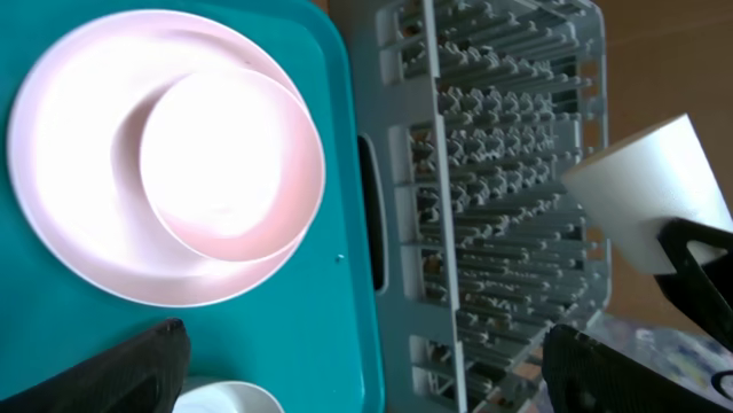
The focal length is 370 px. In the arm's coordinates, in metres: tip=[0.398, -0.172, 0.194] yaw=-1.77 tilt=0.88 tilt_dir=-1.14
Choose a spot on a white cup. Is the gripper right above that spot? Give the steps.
White cup: pixel (645, 184)
Spot straight below the gripper: (152, 261)
Gap right in the picture: about 0.202 m
Gap up in the picture: about 0.051 m
Picture right, in the arm's axes = (cos(yaw), sin(yaw)) = (cos(-1.77), sin(-1.77)) = (-0.198, -0.980)
Picture up, in the arm's axes = (-sin(yaw), cos(yaw)) = (0.980, -0.198)
Move = gap right * picture right + gap up * picture up = 0.202 * (-0.198, -0.980) + 0.051 * (0.980, -0.198) = (0.010, -0.208) m
Target = tip + move = (0.398, -0.172) + (0.010, -0.208) = (0.408, -0.380) m
Length of the move = sqrt(0.010^2 + (-0.208)^2) = 0.208 m
Lined up (within 0.02 m)? 0.208 >= 0.02, so no
